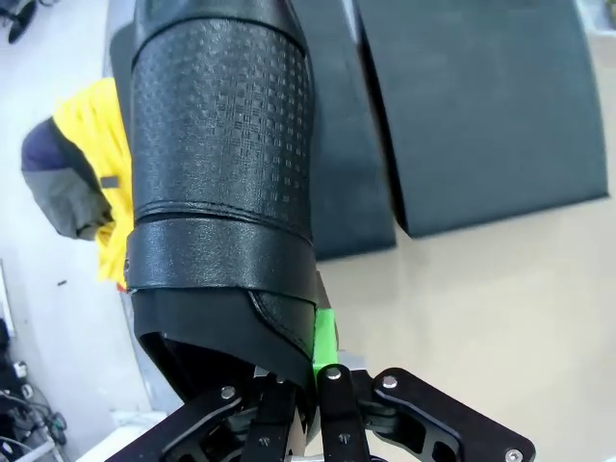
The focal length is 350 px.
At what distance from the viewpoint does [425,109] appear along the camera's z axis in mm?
251

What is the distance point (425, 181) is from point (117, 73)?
0.29 meters

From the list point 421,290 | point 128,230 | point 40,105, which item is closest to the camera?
point 421,290

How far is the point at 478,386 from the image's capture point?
1.094 ft

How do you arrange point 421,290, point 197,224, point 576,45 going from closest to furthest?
1. point 197,224
2. point 576,45
3. point 421,290

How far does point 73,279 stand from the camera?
1487mm

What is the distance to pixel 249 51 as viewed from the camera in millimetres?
99

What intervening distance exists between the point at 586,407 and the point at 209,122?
511mm

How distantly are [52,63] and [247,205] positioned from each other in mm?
2277

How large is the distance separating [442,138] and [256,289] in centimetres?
22.1

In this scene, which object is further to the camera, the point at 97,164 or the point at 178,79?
the point at 97,164

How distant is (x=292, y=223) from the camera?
0.350 feet

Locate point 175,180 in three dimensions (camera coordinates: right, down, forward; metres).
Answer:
(-0.038, -0.016, 0.094)

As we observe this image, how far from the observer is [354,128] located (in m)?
0.26

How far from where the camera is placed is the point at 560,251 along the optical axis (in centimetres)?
31.3

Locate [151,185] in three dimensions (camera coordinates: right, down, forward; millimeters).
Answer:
(-47, -15, 96)

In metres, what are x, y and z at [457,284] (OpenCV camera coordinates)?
(0.153, 0.050, 0.335)

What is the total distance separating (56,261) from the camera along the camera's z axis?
1.51m

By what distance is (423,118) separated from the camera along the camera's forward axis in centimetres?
25.4

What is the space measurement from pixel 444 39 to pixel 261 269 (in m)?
0.24

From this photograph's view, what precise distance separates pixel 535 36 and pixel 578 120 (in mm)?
85

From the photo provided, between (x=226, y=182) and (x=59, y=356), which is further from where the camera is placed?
(x=59, y=356)
